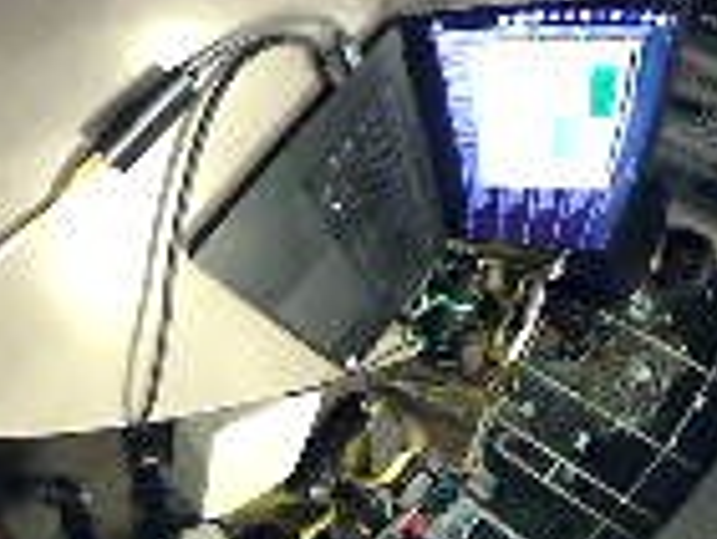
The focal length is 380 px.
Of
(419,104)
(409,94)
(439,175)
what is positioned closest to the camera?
(409,94)

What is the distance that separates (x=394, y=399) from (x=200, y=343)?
1.184 m

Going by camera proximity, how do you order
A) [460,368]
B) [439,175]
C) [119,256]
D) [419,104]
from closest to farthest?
[119,256], [419,104], [439,175], [460,368]

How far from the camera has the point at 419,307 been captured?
2.018ft

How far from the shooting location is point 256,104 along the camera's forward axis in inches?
8.96

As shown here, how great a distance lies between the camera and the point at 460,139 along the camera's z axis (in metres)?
0.389

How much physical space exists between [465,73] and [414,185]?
13.5 centimetres

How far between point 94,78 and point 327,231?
22.1 centimetres

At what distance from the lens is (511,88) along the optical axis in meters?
0.313

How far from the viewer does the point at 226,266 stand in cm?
25.3

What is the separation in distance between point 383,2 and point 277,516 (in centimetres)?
271.2

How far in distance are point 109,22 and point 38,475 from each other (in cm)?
144.3

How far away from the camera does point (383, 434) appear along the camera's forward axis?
9.856 ft

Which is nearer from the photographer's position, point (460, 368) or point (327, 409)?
point (460, 368)

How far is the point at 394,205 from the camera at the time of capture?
1.307 feet

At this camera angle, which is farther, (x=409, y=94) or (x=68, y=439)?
(x=68, y=439)

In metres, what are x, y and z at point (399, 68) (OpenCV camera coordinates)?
(0.041, -0.167, 0.303)

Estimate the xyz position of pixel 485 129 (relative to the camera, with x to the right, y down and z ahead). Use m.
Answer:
(0.131, -0.133, 0.368)

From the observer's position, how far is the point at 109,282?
20.0 centimetres

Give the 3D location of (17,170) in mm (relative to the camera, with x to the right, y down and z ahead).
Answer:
(-159, -44, 129)

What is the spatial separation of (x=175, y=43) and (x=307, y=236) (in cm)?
18.0

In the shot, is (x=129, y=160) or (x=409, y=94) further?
(x=409, y=94)

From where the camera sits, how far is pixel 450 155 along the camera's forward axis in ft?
1.366
